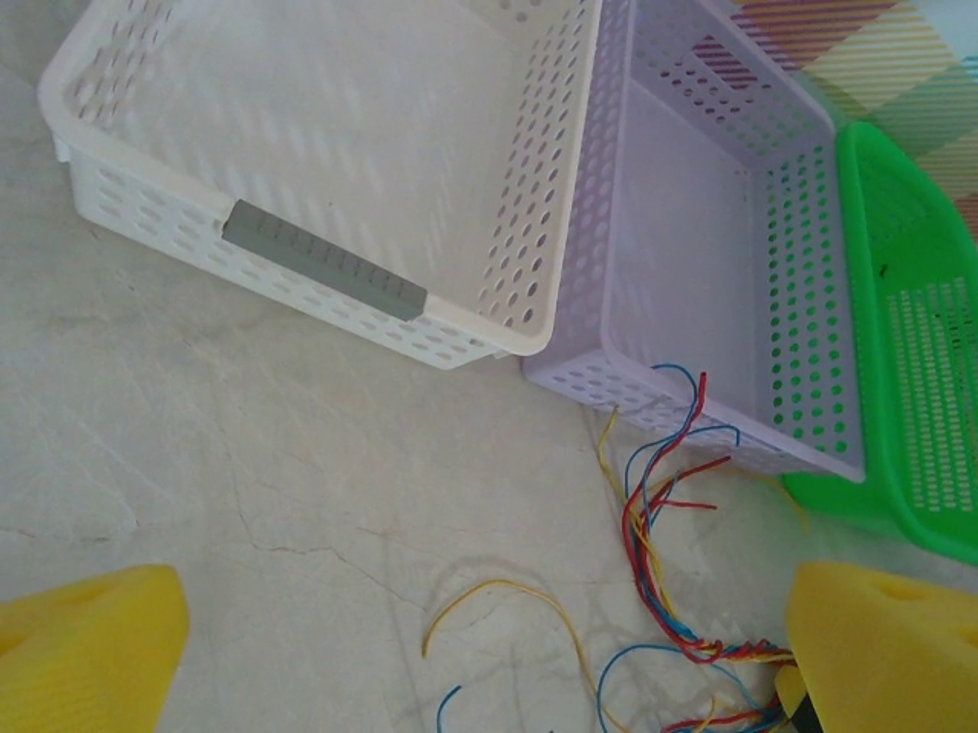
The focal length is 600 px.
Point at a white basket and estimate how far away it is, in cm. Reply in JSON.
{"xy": [405, 130], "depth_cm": 36.3}
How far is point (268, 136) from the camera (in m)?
0.31
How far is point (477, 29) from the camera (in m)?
0.42
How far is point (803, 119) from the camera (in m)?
0.53
